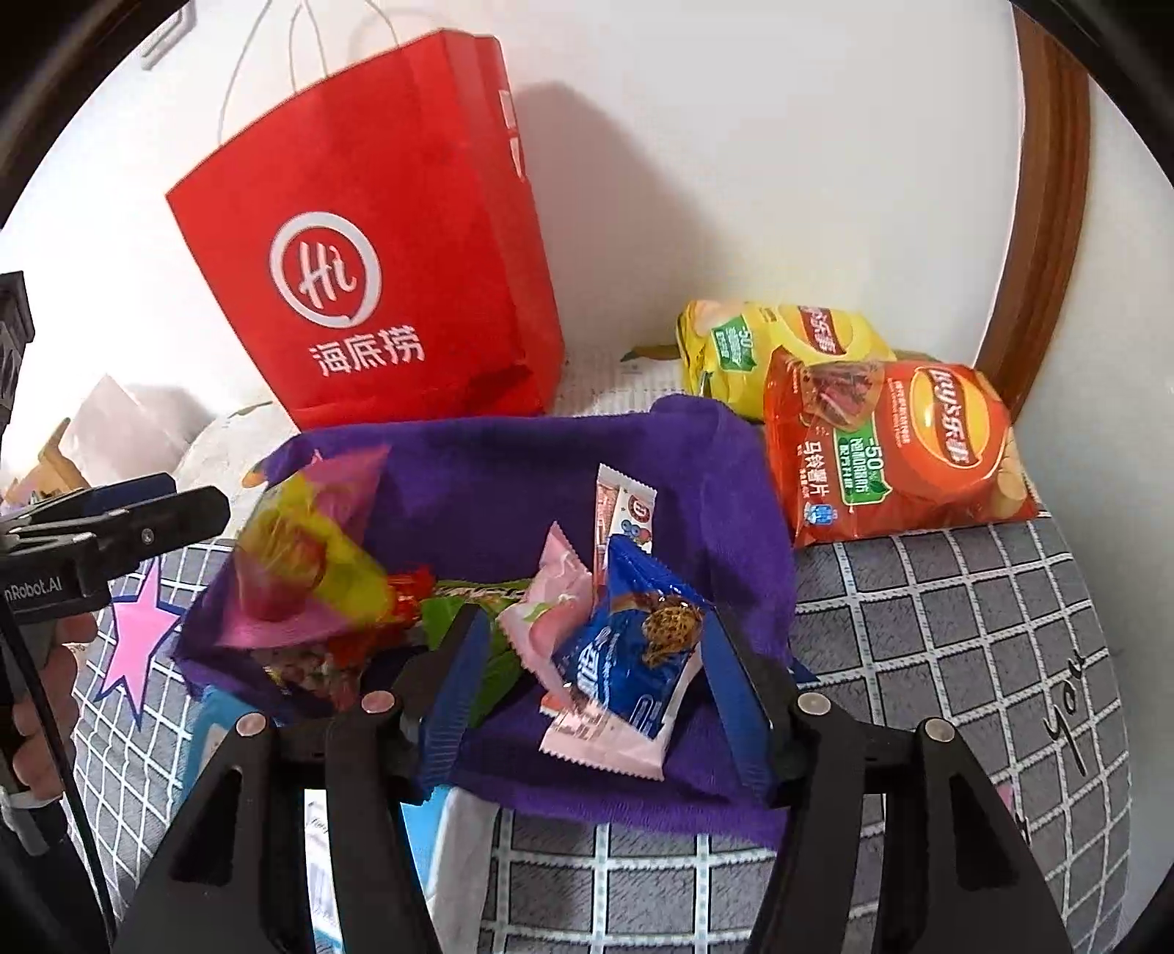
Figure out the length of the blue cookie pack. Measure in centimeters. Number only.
5.7
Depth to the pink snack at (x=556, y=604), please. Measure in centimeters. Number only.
16.7
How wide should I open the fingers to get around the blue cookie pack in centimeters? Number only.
3.9
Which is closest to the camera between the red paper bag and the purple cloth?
red paper bag
